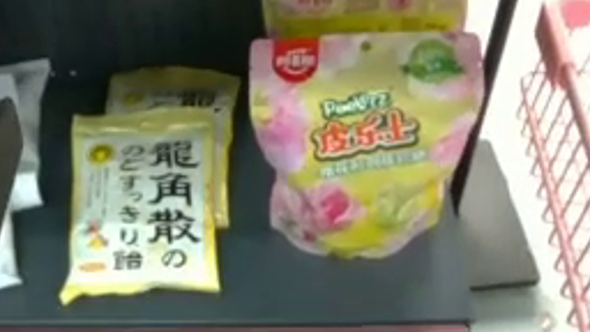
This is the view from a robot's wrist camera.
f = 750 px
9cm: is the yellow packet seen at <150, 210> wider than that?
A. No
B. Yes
B
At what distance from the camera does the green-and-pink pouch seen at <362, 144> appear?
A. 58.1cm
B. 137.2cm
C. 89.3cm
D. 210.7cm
A
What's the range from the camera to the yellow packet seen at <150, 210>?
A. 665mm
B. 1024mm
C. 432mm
A
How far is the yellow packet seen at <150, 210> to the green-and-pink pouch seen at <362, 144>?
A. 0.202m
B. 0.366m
A
